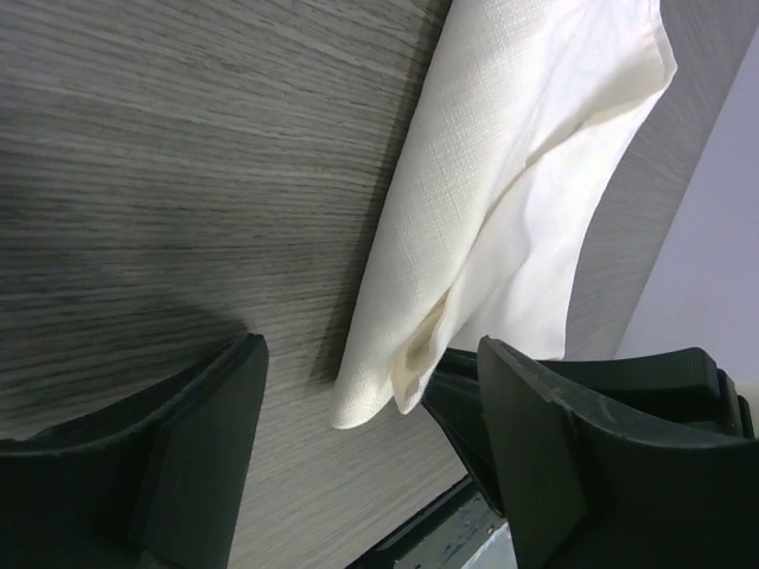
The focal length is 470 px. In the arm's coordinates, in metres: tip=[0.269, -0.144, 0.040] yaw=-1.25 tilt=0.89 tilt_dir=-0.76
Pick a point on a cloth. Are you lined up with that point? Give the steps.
Cloth: at (541, 88)
Spot straight below the gripper: (308, 310)
Error right in the image ≈ 0.091 m
Error up in the image ≈ 0.071 m
Image right, in the arm's axes = (cos(yaw), sin(yaw)) = (cos(-1.25), sin(-1.25)) = (0.315, -0.949)
Image up, in the arm's axes = (-sin(yaw), cos(yaw)) = (0.949, 0.315)
Move = error right × image right + error up × image up = 0.091 × (0.315, -0.949) + 0.071 × (0.949, 0.315) = (0.096, -0.064) m
Target = tip + move = (0.269, -0.144) + (0.096, -0.064) = (0.365, -0.208) m
Distance to move = √(0.096² + (-0.064)²) = 0.115 m
Lined up (within 0.02 m)? 0.115 ≥ 0.02, so no
